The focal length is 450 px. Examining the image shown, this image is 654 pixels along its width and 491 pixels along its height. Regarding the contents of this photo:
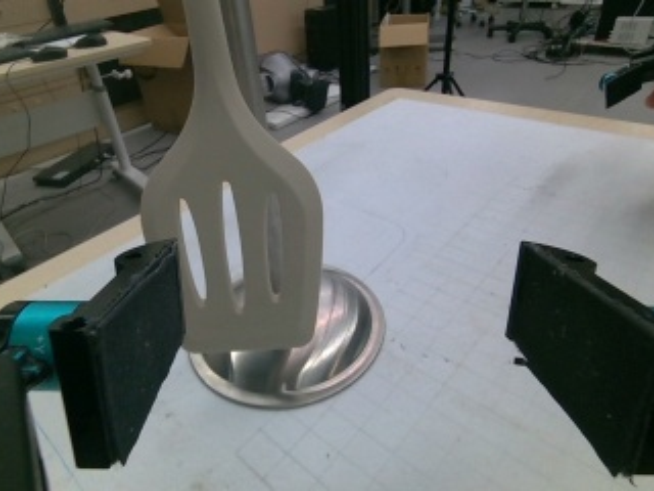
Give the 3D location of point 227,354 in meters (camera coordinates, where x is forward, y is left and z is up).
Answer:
(0.313, 0.071, -0.078)

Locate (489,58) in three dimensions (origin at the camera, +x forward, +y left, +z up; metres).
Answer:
(3.357, -1.203, 1.392)

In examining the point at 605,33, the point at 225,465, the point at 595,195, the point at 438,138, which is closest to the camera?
the point at 225,465

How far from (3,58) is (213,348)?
5.191 ft

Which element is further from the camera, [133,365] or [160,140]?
[160,140]

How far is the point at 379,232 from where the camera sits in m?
0.434

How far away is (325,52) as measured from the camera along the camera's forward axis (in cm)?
324.1

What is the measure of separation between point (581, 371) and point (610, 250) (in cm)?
36.9

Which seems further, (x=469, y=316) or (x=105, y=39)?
(x=105, y=39)

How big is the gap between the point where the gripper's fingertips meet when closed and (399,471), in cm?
18.0

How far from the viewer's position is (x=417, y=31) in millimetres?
2732

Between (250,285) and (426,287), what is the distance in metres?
0.207

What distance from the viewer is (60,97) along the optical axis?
1714mm

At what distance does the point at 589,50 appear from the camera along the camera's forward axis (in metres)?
3.376

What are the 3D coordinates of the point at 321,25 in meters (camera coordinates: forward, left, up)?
(3.140, 0.041, 1.559)

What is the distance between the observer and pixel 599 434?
0.074 m

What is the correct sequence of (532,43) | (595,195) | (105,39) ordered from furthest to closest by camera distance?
(532,43) > (105,39) > (595,195)

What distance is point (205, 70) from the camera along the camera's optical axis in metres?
0.163

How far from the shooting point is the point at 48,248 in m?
1.593

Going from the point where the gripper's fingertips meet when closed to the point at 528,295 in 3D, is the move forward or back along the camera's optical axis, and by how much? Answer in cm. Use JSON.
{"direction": "back", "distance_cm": 1.7}

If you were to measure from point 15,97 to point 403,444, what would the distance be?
77.32 inches

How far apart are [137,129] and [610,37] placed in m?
3.397

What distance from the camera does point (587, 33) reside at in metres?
3.536

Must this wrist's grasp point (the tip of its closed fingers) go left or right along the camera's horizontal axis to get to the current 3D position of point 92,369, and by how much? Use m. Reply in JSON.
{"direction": "left", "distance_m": 0.037}

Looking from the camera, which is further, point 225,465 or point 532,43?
point 532,43

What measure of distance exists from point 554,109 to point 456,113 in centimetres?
212.2

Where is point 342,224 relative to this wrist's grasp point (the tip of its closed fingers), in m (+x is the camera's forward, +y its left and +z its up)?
(0.336, -0.011, 0.029)
